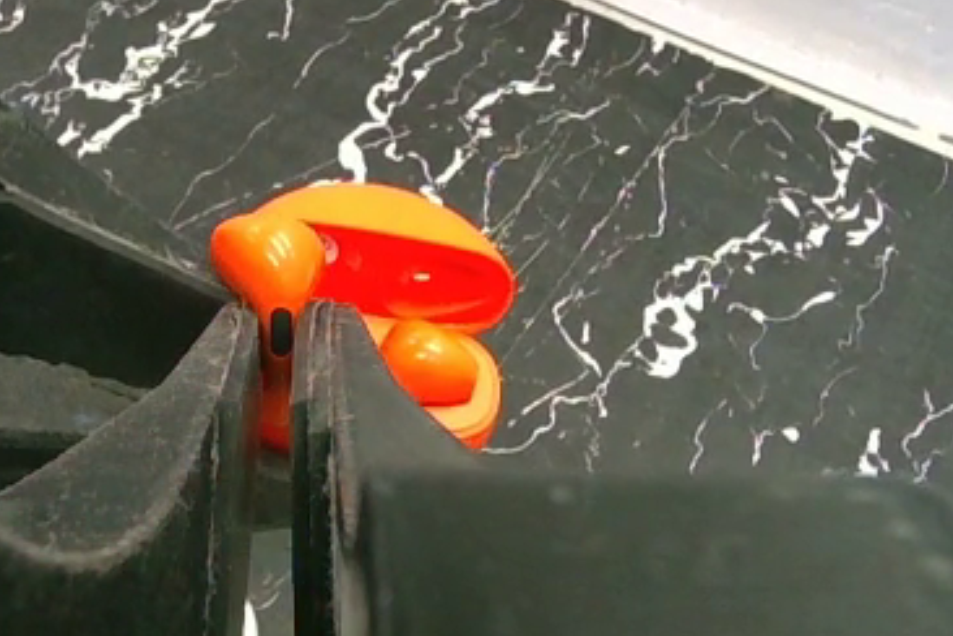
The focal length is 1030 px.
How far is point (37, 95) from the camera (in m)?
0.546
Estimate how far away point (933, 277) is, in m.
0.463
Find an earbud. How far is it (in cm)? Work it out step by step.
Location: (425, 355)
Edges: (405, 322), (458, 402)
Span in pixels = √((458 - 405)² + (402 - 322)²) = 96 px
Real span ≈ 1.5 cm
Distance from the camera = focal length · real span / span in pixels = 1030 · 1.5 / 96 = 16.1 cm
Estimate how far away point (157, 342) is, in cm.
18.6
